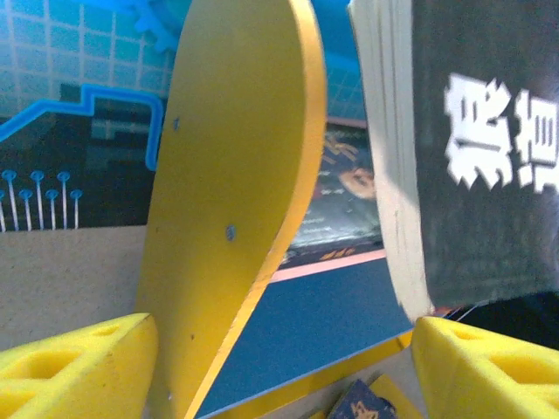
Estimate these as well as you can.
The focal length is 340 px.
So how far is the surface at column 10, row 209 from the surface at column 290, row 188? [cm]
~61.4 centimetres
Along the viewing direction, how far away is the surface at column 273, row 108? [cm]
~17.0 centimetres
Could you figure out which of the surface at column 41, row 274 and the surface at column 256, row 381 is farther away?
The surface at column 41, row 274
